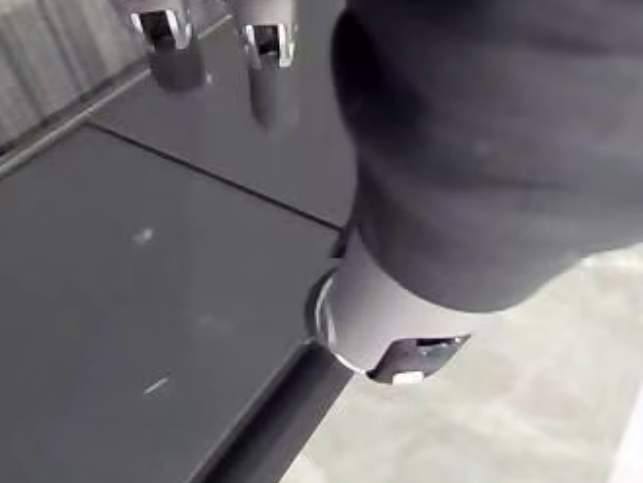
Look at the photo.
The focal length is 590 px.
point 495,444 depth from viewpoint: 32.2 centimetres
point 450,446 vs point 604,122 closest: point 604,122
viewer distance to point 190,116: 52.7 centimetres
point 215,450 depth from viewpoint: 33.5 centimetres
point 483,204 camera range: 6.9 centimetres
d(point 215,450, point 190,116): 30.2 centimetres
